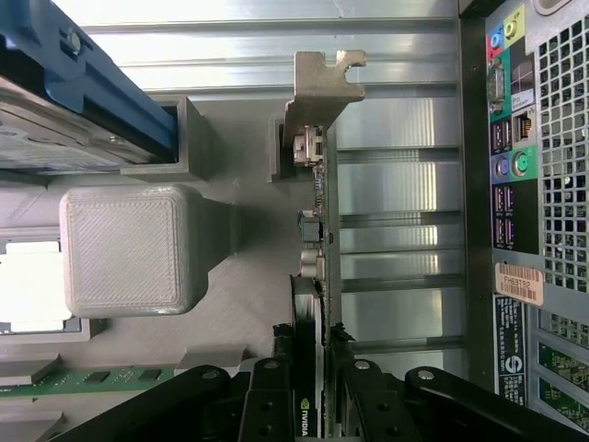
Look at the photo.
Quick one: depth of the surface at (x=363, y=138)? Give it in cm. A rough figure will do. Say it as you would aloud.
twenty-two centimetres

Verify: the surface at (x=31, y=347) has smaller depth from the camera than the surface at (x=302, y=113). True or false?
false

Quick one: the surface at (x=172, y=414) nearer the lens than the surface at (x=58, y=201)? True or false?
true

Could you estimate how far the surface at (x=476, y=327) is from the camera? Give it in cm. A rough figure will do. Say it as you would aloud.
twenty-one centimetres

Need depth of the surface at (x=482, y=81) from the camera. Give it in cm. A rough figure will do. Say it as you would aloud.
twenty-one centimetres

